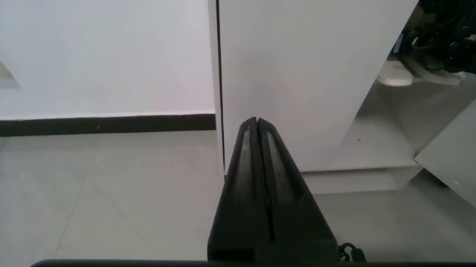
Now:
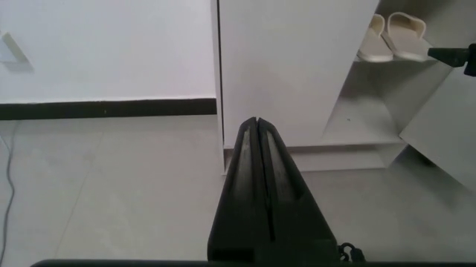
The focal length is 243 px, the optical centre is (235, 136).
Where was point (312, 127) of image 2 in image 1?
[321, 154]
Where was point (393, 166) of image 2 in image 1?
[406, 188]
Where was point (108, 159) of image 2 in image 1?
[101, 181]
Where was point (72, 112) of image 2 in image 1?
[63, 128]
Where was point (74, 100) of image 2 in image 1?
[64, 116]
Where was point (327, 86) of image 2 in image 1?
[340, 114]
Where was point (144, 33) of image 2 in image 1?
[138, 47]
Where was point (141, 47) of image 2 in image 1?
[135, 62]
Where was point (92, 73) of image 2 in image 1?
[83, 88]
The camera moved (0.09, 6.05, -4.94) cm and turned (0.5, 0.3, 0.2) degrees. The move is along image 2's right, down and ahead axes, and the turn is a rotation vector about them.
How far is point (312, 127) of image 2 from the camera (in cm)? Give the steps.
Same point in image 1: (321, 154)
Lens distortion: small
Corrected for the turn = (321, 154) rotated by (-0.5, -0.3, -0.2) degrees = (320, 156)
Shift in y = 156 - 127 = 29 px
Pixels from centre = 156 - 136 = 20 px
Depth = (focal length * move down - pixels from centre * move ahead) / shift = (243 * 6.05 - 20 * (-4.94)) / 29 = (1470.15 - (-98.8)) / 29 = 1568.95 / 29 = 54.1 cm
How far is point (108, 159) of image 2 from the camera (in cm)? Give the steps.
Same point in image 1: (101, 181)
Lens distortion: small
Corrected for the turn = (101, 181) rotated by (-0.5, -0.3, -0.2) degrees = (99, 184)
Shift in y = 184 - 159 = 25 px
Pixels from centre = 184 - 136 = 48 px
Depth = (focal length * move down - pixels from centre * move ahead) / shift = (243 * 6.05 - 48 * (-4.94)) / 25 = (1470.15 - (-237.12)) / 25 = 1707.27 / 25 = 68.3 cm
